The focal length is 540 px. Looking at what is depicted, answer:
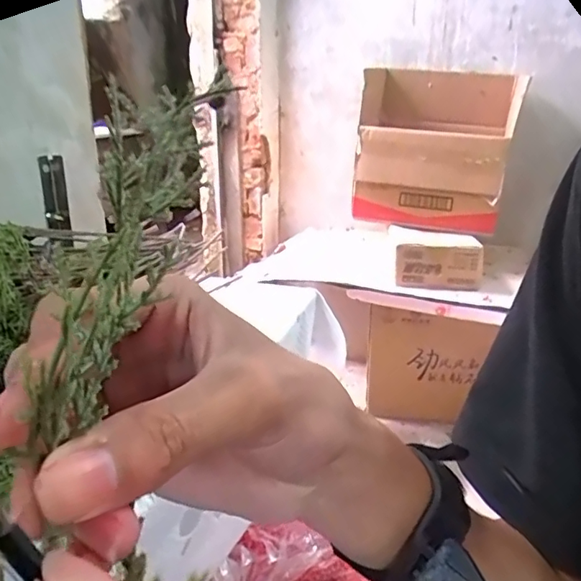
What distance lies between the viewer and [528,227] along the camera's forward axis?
1.651 meters

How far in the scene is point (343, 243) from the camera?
181.7 centimetres

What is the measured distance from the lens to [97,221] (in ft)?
3.310

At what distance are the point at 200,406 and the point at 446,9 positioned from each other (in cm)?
170.5

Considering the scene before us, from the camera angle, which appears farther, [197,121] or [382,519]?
[197,121]

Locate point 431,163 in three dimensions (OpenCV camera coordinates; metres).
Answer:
(0.380, -0.343, 1.454)

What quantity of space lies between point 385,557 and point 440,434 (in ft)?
4.853

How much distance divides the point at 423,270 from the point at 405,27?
75.1cm

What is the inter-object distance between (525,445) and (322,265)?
1.490m

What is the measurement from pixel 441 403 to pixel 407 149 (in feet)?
2.447

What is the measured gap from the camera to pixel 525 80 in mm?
1535

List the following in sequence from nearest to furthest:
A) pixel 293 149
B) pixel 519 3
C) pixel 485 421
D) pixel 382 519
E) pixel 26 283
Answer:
1. pixel 382 519
2. pixel 485 421
3. pixel 26 283
4. pixel 519 3
5. pixel 293 149

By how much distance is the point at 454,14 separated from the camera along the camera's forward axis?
1.548 m

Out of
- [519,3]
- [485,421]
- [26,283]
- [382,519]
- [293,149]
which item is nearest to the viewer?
[382,519]

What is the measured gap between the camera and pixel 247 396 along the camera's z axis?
14.9cm

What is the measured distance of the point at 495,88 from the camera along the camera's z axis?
157.0 cm

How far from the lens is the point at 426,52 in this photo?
1596mm

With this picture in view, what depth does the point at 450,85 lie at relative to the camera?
1.594 m

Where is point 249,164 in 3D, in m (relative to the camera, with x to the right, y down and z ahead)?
(-0.135, -0.413, 1.763)

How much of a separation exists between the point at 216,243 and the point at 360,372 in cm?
81.1

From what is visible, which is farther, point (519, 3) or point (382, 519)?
point (519, 3)

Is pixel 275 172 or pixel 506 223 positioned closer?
pixel 506 223

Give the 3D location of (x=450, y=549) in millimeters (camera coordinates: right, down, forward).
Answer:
(60, 97, 202)
